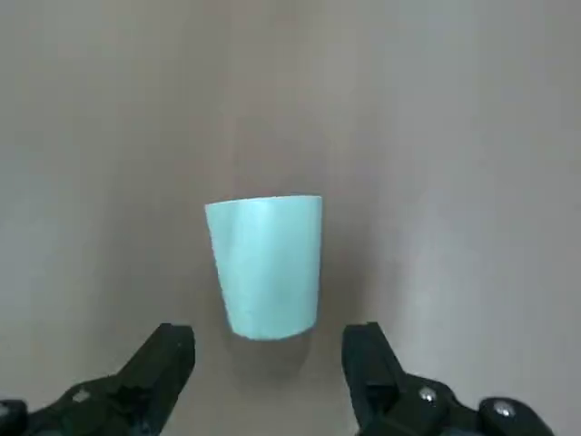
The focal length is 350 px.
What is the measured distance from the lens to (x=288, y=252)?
20.2 cm

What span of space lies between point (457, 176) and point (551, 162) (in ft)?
0.204

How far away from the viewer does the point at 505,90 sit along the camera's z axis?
0.251 meters

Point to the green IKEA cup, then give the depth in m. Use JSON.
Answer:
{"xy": [267, 265], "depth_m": 0.200}

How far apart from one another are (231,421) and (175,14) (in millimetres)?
339

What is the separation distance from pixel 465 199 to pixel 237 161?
0.564ft

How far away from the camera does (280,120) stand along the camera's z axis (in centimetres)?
27.8

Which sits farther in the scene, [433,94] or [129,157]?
[129,157]

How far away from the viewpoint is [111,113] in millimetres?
306

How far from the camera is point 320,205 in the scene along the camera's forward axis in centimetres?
22.2

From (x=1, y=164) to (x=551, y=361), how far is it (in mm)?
467

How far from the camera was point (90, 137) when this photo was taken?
12.05 inches

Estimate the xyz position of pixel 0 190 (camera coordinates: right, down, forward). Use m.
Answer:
(-0.266, -0.029, 0.316)

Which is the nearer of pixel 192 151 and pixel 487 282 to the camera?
pixel 487 282

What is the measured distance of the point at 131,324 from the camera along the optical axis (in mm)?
277

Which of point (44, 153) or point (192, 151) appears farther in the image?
point (44, 153)

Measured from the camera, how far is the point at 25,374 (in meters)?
0.287

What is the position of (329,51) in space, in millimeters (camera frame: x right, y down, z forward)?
(29, -136, 278)
